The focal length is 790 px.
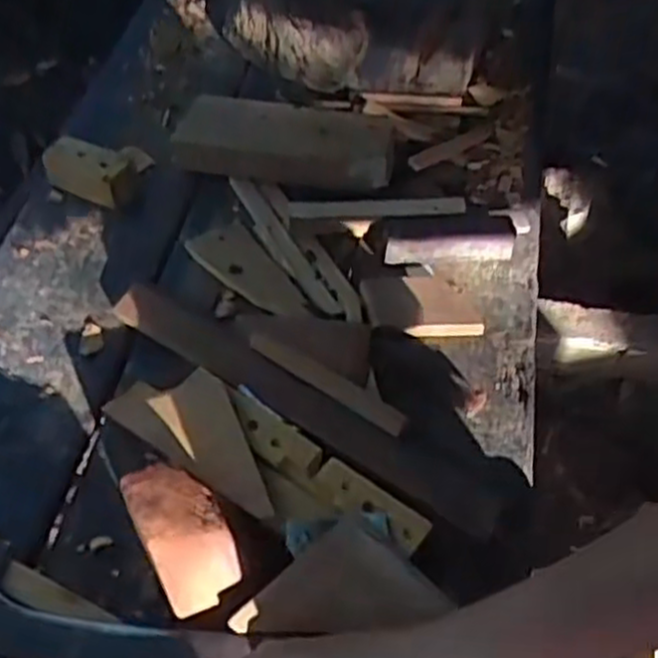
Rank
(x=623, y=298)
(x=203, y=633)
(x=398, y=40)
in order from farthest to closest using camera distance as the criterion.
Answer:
(x=623, y=298) → (x=398, y=40) → (x=203, y=633)

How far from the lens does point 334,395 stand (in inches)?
32.25

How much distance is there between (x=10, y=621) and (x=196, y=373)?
0.287 metres

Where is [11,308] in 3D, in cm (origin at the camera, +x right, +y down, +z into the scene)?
(-36.8, -2.3, 91.4)

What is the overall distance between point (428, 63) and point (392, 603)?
731 mm

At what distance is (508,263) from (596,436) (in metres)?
0.674

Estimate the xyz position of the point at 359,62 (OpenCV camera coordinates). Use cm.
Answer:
(4.1, -36.0, 107.3)

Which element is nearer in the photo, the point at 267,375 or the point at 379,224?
the point at 267,375

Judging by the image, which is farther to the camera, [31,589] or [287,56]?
[287,56]

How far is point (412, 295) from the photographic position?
91.4 cm

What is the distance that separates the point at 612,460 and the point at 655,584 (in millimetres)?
1202

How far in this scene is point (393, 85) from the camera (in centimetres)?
109.6

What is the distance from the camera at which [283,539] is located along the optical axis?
0.701 meters

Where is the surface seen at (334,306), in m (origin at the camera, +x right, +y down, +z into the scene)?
(0.006, -0.026, 0.912)

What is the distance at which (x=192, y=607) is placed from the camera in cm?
65.8

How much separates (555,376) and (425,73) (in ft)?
2.247

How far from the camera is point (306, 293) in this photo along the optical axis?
36.70 inches

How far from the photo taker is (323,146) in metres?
1.021

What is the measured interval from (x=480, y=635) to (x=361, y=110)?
2.683 ft

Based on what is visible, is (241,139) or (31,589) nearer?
(31,589)

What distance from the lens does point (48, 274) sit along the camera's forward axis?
0.941 metres

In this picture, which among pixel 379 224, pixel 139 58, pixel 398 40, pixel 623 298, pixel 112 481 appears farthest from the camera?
pixel 623 298

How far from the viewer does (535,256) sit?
38.47 inches
